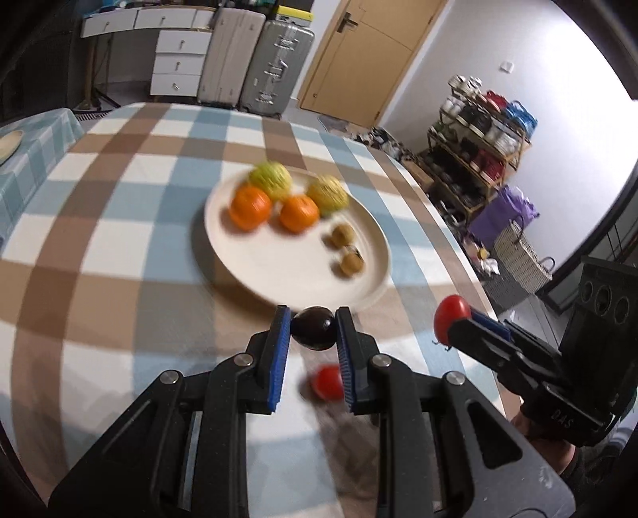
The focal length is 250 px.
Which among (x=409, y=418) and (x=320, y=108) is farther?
(x=320, y=108)

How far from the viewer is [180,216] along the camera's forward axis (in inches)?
8.81

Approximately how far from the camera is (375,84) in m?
2.055

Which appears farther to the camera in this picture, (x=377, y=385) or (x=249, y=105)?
(x=249, y=105)

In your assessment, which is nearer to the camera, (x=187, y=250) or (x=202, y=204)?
(x=187, y=250)

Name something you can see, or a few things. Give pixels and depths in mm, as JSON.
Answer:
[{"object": "white plate", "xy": [279, 275], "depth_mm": 222}, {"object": "dark purple-black fruit", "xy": [313, 328], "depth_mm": 117}]

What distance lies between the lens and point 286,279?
222 millimetres

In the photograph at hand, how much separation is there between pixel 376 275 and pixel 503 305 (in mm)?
1168

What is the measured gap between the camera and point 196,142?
1.044 ft

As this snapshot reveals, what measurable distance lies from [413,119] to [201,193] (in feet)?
8.194

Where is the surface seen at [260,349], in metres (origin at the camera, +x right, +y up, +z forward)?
(-0.021, -0.040, 0.092)

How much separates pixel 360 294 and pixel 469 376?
0.182 metres

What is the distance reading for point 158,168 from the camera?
0.832 ft

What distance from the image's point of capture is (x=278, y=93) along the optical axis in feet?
4.757

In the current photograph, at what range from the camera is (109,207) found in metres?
0.191

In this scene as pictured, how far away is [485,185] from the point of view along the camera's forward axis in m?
1.231

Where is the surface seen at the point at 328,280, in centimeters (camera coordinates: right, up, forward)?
(1.5, -3.0, 24.0)

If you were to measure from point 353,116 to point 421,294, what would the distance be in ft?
8.397
